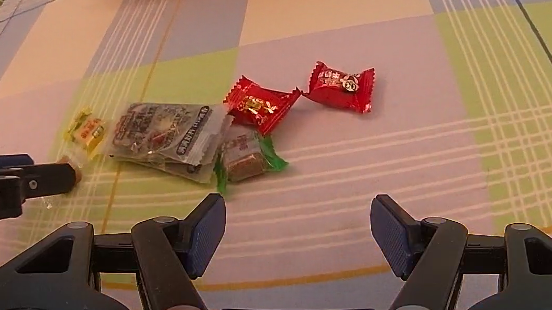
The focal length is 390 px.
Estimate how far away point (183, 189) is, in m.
0.22
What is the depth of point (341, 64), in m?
0.25
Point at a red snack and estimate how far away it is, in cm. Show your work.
Position in the image: (334, 88)
Endpoints: (309, 83), (372, 91)
Size in the image = √((372 - 309)² + (91 - 83)²) = 64 px
Actual size ≈ 3.6 cm
Depth = focal length · actual size / size in the image = 390 · 3.6 / 64 = 21.9 cm
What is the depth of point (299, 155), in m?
0.22
